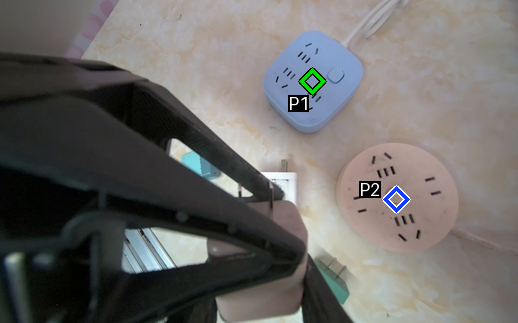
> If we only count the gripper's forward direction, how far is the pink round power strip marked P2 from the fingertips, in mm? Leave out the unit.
84
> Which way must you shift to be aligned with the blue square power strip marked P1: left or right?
right
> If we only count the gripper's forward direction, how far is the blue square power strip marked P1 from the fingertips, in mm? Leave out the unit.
171
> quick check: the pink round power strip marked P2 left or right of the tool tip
right
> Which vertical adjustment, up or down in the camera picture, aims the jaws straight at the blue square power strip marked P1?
up
